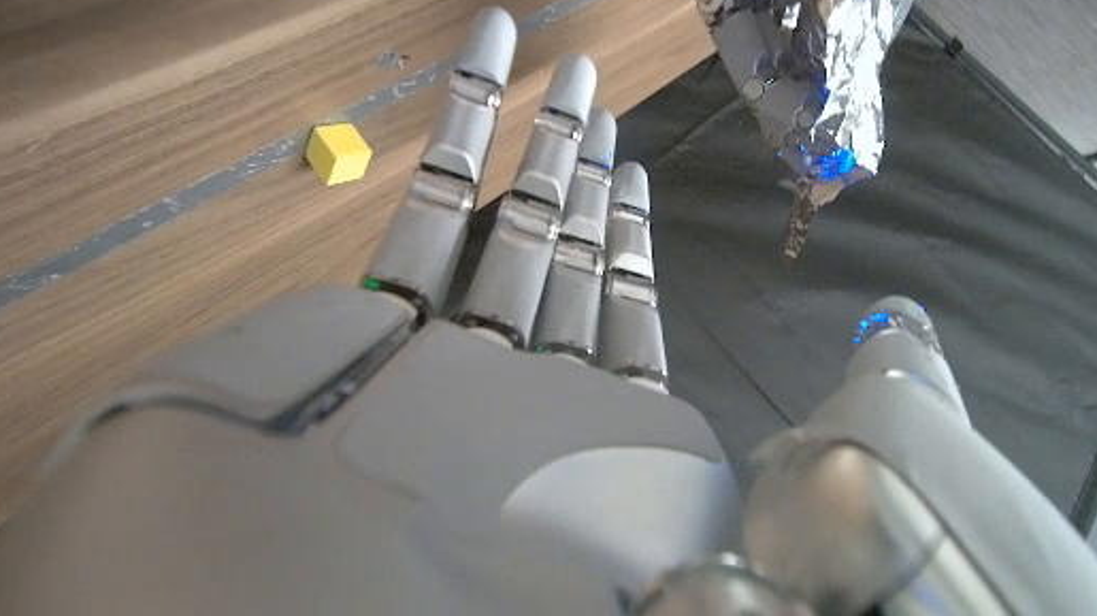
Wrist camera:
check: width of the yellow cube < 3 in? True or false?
True.
